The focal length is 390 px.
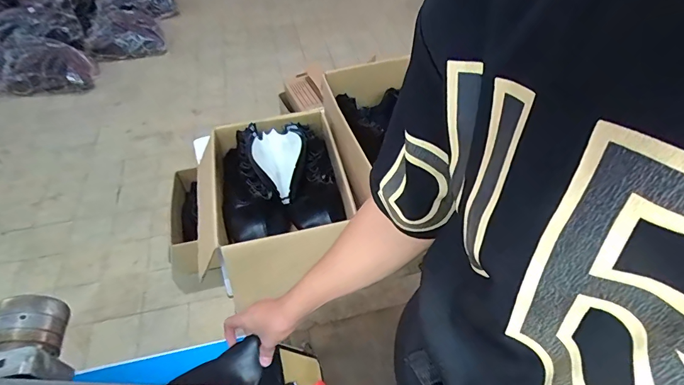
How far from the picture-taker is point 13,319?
46.8 centimetres

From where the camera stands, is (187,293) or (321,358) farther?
(187,293)

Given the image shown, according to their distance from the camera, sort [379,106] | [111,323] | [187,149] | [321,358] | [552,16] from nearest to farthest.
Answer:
[552,16]
[379,106]
[321,358]
[111,323]
[187,149]

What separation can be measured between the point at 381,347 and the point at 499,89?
4.350 ft

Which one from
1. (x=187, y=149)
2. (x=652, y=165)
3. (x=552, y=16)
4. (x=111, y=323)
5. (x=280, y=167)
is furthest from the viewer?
(x=187, y=149)

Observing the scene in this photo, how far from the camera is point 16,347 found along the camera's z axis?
45.0 centimetres

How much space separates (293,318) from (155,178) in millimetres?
1878

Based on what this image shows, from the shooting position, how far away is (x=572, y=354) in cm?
20.8

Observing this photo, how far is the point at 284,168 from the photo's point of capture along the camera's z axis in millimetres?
971

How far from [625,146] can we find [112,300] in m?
2.14

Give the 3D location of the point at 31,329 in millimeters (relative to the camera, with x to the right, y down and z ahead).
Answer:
(-373, 164, 476)

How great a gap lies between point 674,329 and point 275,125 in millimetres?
986

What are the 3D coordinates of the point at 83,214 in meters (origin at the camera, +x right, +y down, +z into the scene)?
(-1.286, 0.110, 1.966)

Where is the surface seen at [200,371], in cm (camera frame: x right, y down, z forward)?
(-23.7, 29.9, 66.0)

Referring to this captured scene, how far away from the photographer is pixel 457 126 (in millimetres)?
273

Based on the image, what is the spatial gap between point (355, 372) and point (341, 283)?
97.2 cm

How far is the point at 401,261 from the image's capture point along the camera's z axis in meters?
0.48

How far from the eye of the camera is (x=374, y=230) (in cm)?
47.3

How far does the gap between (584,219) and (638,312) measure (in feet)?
0.16

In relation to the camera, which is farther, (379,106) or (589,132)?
(379,106)

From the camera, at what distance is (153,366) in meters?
0.70

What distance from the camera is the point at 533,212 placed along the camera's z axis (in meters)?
0.20

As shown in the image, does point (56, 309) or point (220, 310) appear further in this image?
point (220, 310)
